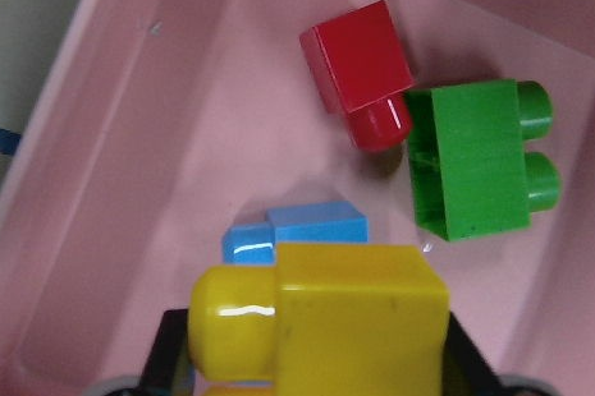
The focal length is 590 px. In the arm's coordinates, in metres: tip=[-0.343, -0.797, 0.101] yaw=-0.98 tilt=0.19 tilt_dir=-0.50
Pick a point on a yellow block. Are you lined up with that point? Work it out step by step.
Yellow block: pixel (324, 330)
Spot straight below the gripper: (315, 333)
Offset right in the picture ≈ -0.005 m
Offset up in the picture ≈ 0.014 m
Picture right, in the arm's axes = (cos(yaw), sin(yaw)) = (cos(-0.98), sin(-0.98)) = (0.557, -0.830)
Picture up, in the arm's axes = (-sin(yaw), cos(yaw)) = (0.830, 0.557)
Move = offset right × picture right + offset up × picture up = -0.005 × (0.557, -0.830) + 0.014 × (0.830, 0.557) = (0.009, 0.012) m
Goal = tip + move = (-0.343, -0.797) + (0.009, 0.012) = (-0.334, -0.785) m
Length of the move = √(0.009² + 0.012²) = 0.015 m
Lined up (within 0.02 m)? 0.015 < 0.02, so yes
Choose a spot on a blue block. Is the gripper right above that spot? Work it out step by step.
Blue block: pixel (298, 231)
Spot straight below the gripper: (315, 333)
Offset right in the picture ≈ 0.011 m (measured parallel to the ground, though from here the point appears left of the landing spot)
Offset up in the picture ≈ 0.012 m
Picture right, in the arm's axes = (cos(yaw), sin(yaw)) = (cos(-0.98), sin(-0.98)) = (0.557, -0.830)
Picture up, in the arm's axes = (-sin(yaw), cos(yaw)) = (0.830, 0.557)
Move = offset right × picture right + offset up × picture up = 0.011 × (0.557, -0.830) + 0.012 × (0.830, 0.557) = (0.016, -0.002) m
Goal = tip + move = (-0.343, -0.797) + (0.016, -0.002) = (-0.327, -0.799) m
Length of the move = √(0.016² + (-0.002)²) = 0.016 m
Lined up (within 0.02 m)? 0.016 < 0.02, so yes
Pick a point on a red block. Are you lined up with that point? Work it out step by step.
Red block: pixel (358, 68)
Spot straight below the gripper: (315, 333)
Offset right in the picture ≈ 0.037 m
Offset up in the picture ≈ 0.076 m
Picture right, in the arm's axes = (cos(yaw), sin(yaw)) = (cos(-0.98), sin(-0.98)) = (0.557, -0.830)
Picture up, in the arm's axes = (-sin(yaw), cos(yaw)) = (0.830, 0.557)
Move = offset right × picture right + offset up × picture up = 0.037 × (0.557, -0.830) + 0.076 × (0.830, 0.557) = (0.084, 0.012) m
Goal = tip + move = (-0.343, -0.797) + (0.084, 0.012) = (-0.259, -0.785) m
Length of the move = √(0.084² + 0.012²) = 0.085 m
Lined up (within 0.02 m)? 0.085 ≥ 0.02, so no
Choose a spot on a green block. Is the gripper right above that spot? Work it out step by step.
Green block: pixel (477, 159)
Spot straight below the gripper: (315, 333)
Offset right in the picture ≈ 0.085 m
Offset up in the picture ≈ 0.038 m
Picture right, in the arm's axes = (cos(yaw), sin(yaw)) = (cos(-0.98), sin(-0.98)) = (0.557, -0.830)
Picture up, in the arm's axes = (-sin(yaw), cos(yaw)) = (0.830, 0.557)
Move = offset right × picture right + offset up × picture up = 0.085 × (0.557, -0.830) + 0.038 × (0.830, 0.557) = (0.079, -0.049) m
Goal = tip + move = (-0.343, -0.797) + (0.079, -0.049) = (-0.264, -0.846) m
Length of the move = √(0.079² + (-0.049)²) = 0.093 m
Lined up (within 0.02 m)? 0.093 ≥ 0.02, so no
